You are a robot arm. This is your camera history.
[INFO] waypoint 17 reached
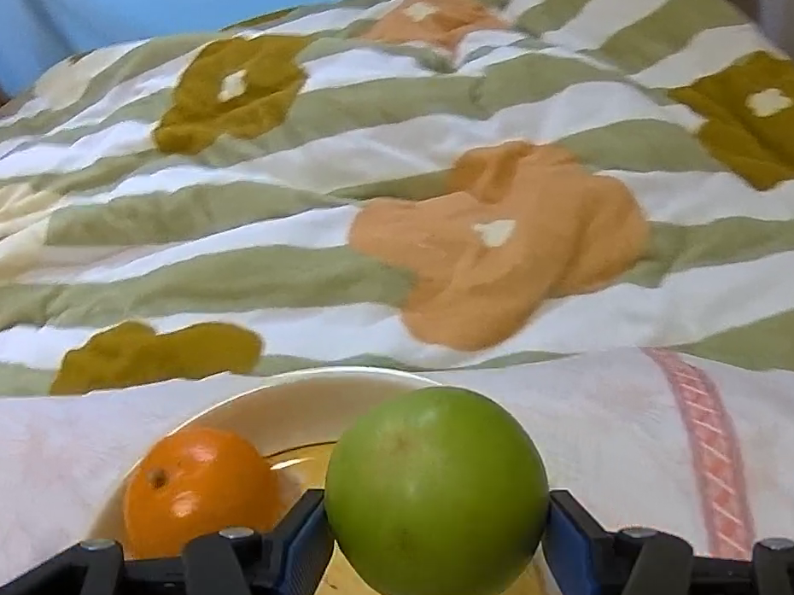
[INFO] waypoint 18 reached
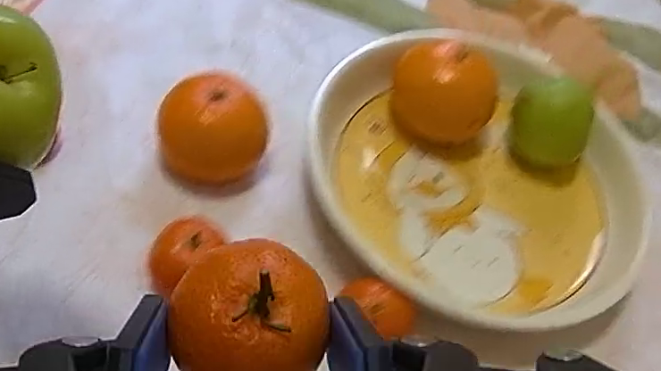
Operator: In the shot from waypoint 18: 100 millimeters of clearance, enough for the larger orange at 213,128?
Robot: Yes.
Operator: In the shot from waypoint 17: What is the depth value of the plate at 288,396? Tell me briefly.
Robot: Approximately 243 millimeters.
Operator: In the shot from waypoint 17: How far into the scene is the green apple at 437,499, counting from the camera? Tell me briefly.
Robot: That's 114 millimeters.
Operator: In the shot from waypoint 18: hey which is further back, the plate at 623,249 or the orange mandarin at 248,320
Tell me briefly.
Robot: The farther one is the plate.
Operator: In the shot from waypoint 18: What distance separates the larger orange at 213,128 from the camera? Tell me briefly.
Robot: 322 millimeters or so.
